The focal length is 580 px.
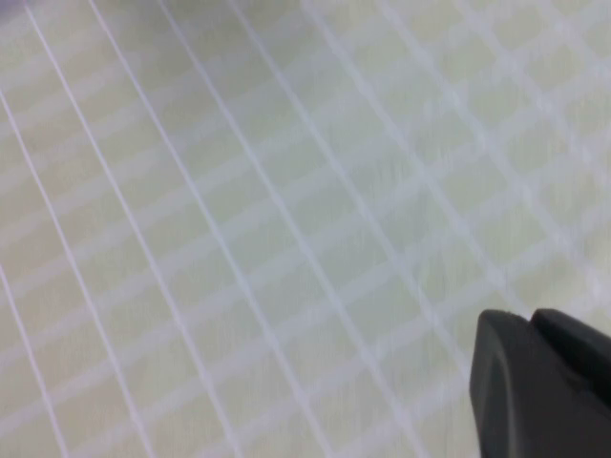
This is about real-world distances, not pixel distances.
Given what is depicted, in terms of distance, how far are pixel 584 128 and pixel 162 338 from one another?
1.067ft

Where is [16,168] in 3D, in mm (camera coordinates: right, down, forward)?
(-223, -58, 458)

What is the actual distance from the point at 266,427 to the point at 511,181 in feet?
0.76

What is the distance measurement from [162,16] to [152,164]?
135mm

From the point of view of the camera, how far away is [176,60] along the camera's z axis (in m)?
0.47

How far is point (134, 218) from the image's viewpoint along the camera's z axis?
430 millimetres

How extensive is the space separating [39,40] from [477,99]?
36.3cm

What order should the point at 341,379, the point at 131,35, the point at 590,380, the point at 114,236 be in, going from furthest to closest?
the point at 131,35
the point at 114,236
the point at 341,379
the point at 590,380

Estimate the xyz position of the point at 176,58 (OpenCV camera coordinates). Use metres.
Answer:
(-0.102, -0.148, 0.471)

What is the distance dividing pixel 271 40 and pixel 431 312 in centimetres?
24.9

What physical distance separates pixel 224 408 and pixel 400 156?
0.699ft

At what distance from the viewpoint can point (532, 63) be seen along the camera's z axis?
1.401ft

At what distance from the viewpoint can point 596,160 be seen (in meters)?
0.40

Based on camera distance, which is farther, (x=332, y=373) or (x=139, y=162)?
(x=139, y=162)

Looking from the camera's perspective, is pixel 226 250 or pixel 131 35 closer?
pixel 226 250

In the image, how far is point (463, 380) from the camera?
36.1cm

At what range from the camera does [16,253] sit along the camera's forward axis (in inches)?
17.08

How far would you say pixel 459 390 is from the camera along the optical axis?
0.36m

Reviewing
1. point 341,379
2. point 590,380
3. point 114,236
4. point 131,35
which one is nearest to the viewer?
point 590,380

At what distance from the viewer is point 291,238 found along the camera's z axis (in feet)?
1.34

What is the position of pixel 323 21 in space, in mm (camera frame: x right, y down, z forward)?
(17, -176, 463)

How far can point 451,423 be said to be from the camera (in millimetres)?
353

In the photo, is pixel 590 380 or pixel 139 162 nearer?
pixel 590 380
